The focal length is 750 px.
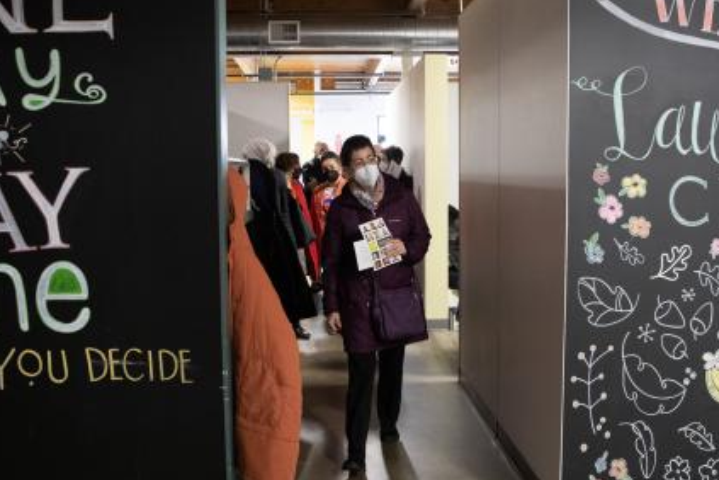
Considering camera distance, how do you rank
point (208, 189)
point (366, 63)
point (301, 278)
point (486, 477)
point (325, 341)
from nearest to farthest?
1. point (208, 189)
2. point (486, 477)
3. point (301, 278)
4. point (325, 341)
5. point (366, 63)

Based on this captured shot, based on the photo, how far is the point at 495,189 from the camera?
12.4 feet

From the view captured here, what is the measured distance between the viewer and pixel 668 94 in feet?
8.92

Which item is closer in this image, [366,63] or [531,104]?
[531,104]

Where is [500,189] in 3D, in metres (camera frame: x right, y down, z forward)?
(0.70, -0.25, 3.68)

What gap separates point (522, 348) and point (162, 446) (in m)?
1.57

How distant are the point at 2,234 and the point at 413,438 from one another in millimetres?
2221

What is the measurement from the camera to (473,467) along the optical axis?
139 inches

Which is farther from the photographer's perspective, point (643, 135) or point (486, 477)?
point (486, 477)

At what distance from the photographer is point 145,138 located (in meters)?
2.64

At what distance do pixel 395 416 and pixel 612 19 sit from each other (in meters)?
2.21

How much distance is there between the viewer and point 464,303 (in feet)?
15.4

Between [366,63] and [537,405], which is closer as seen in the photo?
[537,405]

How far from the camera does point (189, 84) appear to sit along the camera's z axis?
2.62 metres

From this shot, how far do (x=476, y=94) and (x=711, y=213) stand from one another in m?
1.77

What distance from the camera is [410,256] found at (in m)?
3.47

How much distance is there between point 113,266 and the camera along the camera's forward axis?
2.68 meters

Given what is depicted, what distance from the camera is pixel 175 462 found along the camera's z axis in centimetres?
276

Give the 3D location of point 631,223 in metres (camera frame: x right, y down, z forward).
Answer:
(1.01, -0.06, 2.73)

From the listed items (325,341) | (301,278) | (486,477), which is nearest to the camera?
(486,477)

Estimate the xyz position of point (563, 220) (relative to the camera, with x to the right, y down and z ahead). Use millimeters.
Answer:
(751, -72, 2726)

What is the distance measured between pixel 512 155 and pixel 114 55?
69.5 inches

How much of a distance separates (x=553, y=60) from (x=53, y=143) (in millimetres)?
1826
